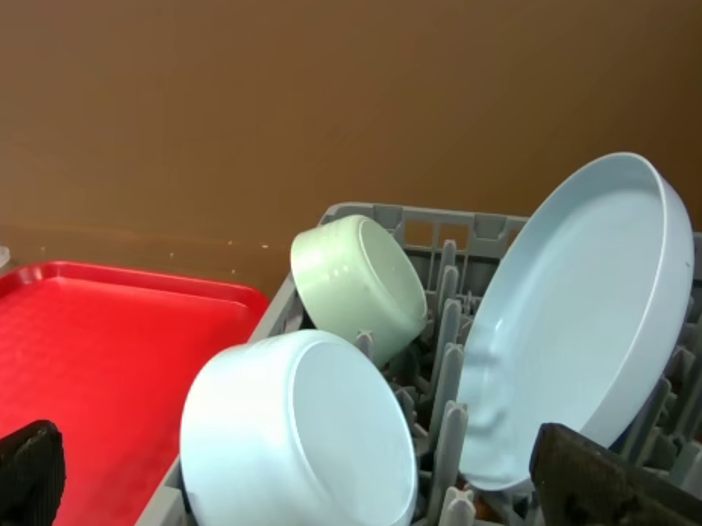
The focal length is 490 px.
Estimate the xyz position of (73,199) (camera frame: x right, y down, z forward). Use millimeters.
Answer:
(-392, -90, 656)

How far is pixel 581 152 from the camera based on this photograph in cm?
56.4

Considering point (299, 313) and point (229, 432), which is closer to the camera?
point (229, 432)

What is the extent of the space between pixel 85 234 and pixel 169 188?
5.36 inches

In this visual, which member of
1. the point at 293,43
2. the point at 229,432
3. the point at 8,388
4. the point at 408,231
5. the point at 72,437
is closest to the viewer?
the point at 229,432

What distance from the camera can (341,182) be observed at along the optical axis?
60.4 centimetres

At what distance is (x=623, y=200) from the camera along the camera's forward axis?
273mm

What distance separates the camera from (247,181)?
2.023 feet

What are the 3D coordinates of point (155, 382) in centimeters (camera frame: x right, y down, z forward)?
(-15.6, 9.6, 37.7)

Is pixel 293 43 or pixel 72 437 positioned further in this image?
pixel 293 43

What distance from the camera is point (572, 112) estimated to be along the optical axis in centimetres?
54.8

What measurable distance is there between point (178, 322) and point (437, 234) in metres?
0.26

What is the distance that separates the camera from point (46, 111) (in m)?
0.61

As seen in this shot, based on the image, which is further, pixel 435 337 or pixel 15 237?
pixel 15 237

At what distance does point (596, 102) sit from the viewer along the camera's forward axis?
21.31 inches

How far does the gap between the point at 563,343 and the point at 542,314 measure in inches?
1.43

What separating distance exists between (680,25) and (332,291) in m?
0.45

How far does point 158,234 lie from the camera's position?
65.1 cm

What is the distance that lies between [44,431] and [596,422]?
7.36 inches

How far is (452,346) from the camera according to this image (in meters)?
0.29

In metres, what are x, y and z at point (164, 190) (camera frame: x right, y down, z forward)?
(-0.249, -0.097, 0.634)

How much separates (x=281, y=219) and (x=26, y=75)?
379 millimetres

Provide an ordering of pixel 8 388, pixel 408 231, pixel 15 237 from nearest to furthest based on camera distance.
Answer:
pixel 8 388
pixel 408 231
pixel 15 237
